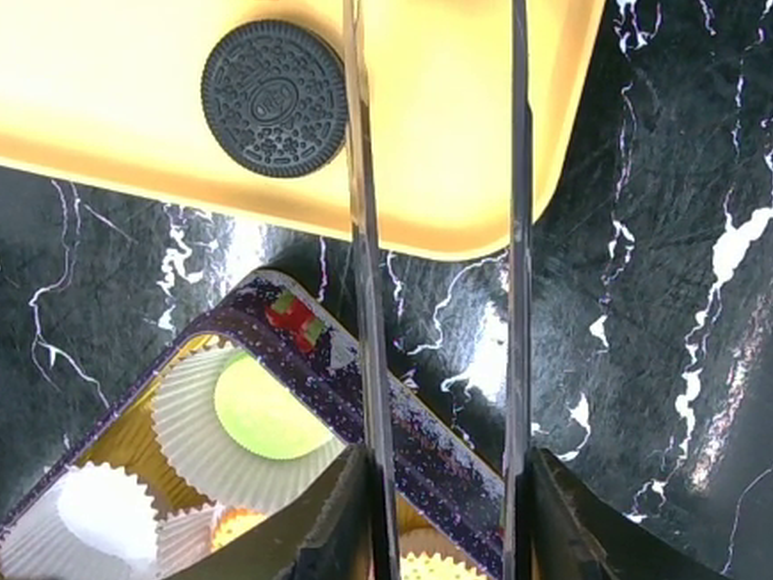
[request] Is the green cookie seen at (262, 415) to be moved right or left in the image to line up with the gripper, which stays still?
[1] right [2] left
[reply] 1
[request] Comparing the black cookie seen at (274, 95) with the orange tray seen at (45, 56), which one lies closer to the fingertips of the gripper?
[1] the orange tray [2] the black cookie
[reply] 2
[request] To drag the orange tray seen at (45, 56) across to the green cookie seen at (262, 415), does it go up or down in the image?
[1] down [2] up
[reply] 1
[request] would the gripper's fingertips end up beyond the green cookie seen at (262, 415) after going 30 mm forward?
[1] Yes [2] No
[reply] 2
